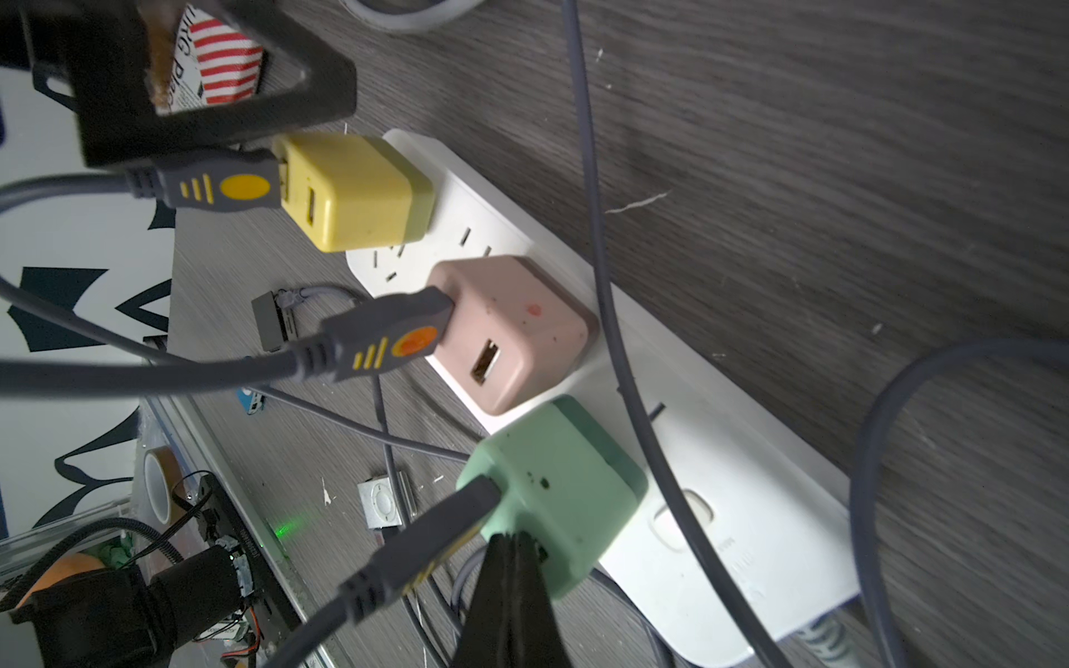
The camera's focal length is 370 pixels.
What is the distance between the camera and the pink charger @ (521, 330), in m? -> The depth is 0.092 meters.
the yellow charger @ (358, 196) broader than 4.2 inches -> no
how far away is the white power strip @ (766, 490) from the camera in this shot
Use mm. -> 105 millimeters or so.
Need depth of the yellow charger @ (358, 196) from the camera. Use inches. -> About 5.0 inches.
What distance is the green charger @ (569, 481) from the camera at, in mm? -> I'd say 102 millimeters.
